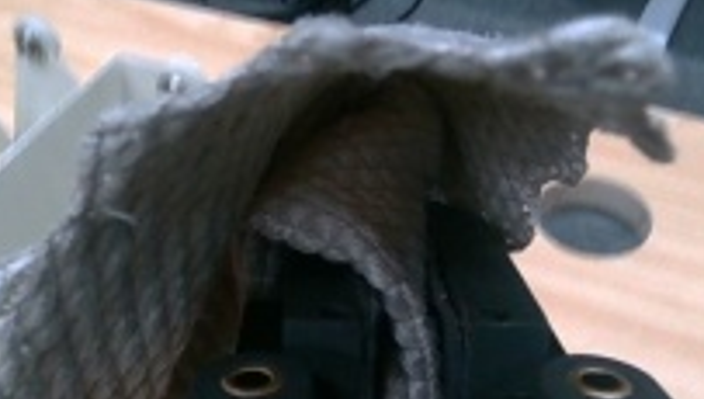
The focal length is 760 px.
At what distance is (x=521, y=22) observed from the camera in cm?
159.9

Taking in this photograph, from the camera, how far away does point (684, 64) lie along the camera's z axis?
1.46 meters

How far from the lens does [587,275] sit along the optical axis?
1.038 feet

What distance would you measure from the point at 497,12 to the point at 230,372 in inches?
64.86

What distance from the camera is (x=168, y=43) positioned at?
465mm

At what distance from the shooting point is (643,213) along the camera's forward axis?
341 mm

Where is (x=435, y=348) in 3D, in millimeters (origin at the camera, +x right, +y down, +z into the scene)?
(9, 17, 84)

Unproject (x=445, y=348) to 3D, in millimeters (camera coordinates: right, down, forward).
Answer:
(10, 16, 82)

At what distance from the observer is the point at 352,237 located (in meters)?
0.09

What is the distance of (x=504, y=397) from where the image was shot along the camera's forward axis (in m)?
0.08

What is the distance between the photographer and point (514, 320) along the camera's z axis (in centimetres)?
7.7
